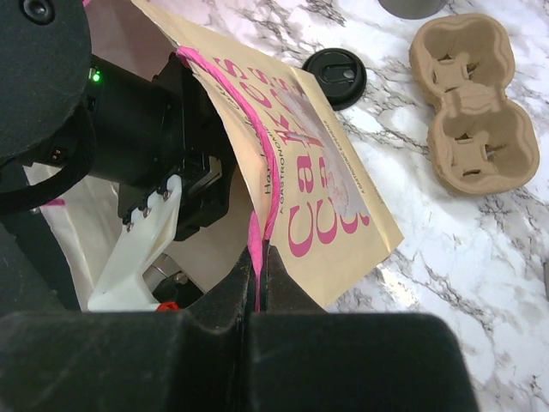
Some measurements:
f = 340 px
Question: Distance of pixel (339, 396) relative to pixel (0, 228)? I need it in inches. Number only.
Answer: 23.1

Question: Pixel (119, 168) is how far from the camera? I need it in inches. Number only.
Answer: 6.5

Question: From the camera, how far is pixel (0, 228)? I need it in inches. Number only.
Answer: 18.3

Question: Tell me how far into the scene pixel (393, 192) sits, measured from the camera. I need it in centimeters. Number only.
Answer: 42.6

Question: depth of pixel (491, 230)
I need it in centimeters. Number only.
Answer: 40.6

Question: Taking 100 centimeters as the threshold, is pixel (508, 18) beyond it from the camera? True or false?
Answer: false

